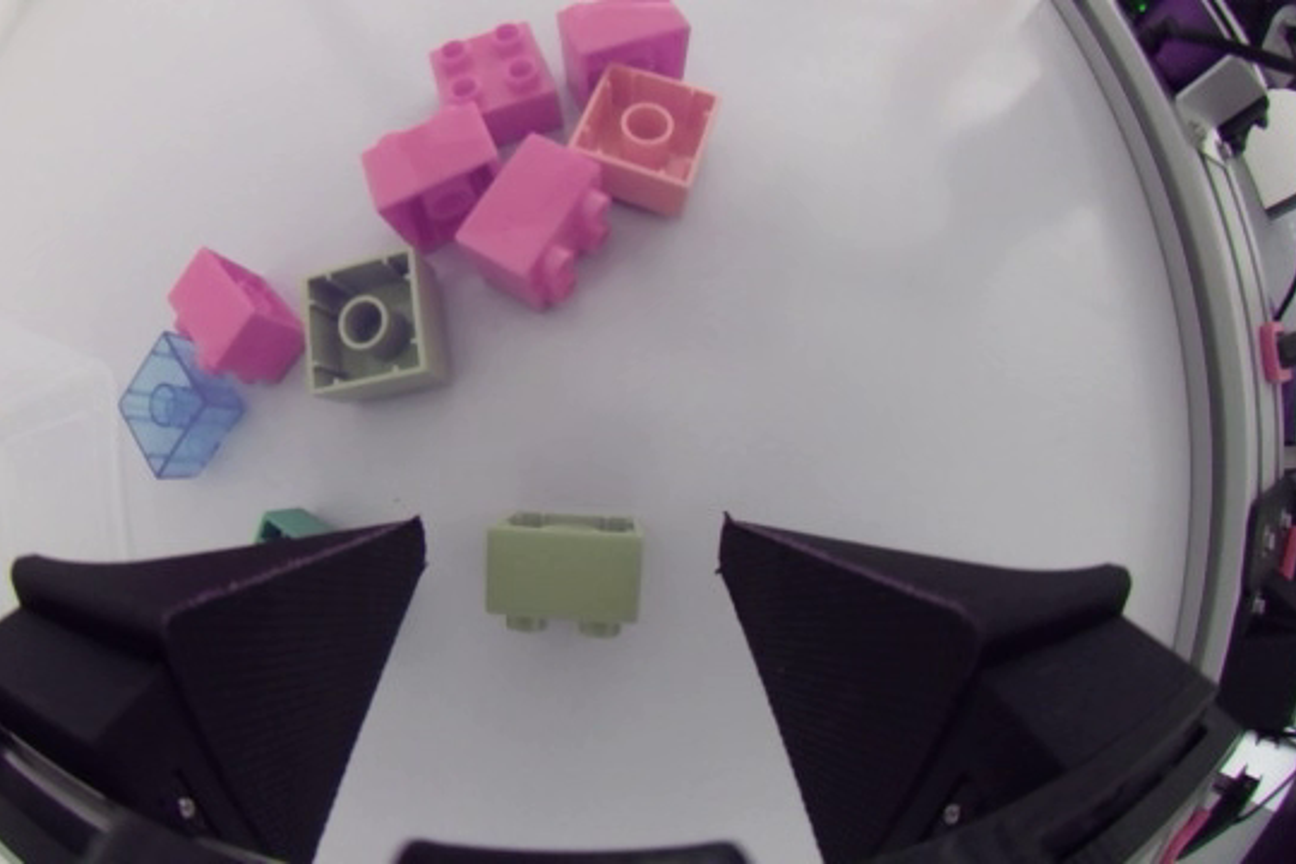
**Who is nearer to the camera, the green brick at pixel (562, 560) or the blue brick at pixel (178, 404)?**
The green brick.

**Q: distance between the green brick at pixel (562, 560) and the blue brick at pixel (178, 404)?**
11.6cm.

